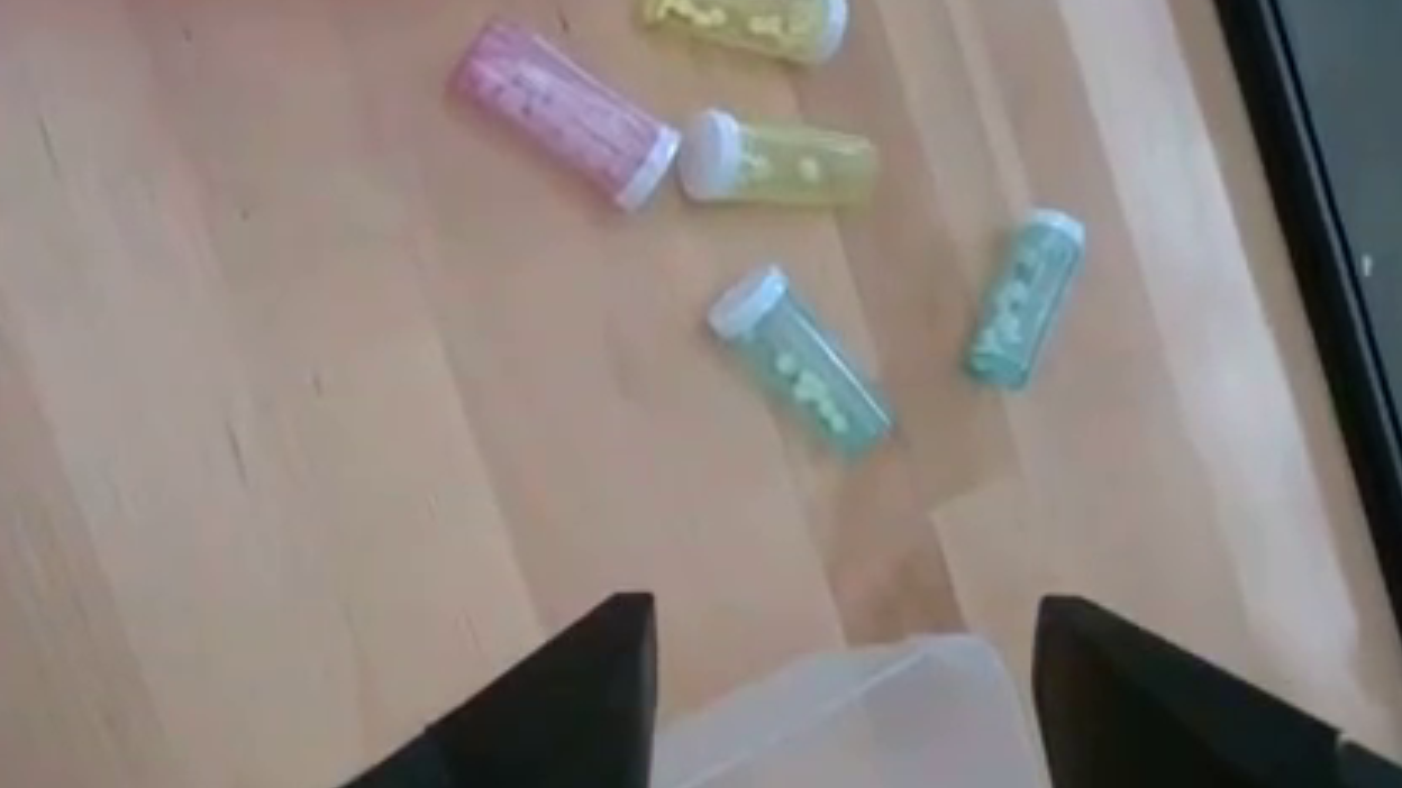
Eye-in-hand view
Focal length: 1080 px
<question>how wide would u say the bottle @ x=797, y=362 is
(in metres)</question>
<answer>It measures about 0.025 metres.</answer>
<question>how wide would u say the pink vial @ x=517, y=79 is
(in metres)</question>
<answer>It measures about 0.025 metres.</answer>
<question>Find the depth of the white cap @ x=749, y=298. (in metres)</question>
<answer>I'd estimate 0.320 metres.</answer>
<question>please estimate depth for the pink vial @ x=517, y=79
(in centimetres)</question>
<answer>Maybe 29.7 centimetres.</answer>
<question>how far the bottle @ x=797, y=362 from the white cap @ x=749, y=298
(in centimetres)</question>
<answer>My estimate is 2.5 centimetres.</answer>
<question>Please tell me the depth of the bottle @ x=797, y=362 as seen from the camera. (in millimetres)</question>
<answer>Roughly 330 millimetres from the viewpoint.</answer>
